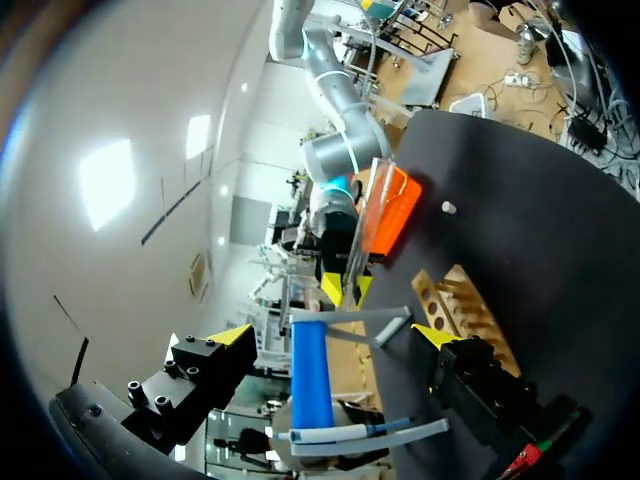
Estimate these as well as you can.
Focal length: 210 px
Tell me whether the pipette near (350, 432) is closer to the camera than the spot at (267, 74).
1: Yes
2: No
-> 1
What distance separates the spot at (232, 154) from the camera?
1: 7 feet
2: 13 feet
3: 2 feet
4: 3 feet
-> 2
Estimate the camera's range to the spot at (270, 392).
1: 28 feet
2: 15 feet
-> 2
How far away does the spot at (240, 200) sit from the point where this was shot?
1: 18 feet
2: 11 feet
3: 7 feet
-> 1
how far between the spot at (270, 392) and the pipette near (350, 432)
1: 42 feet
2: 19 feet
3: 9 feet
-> 2
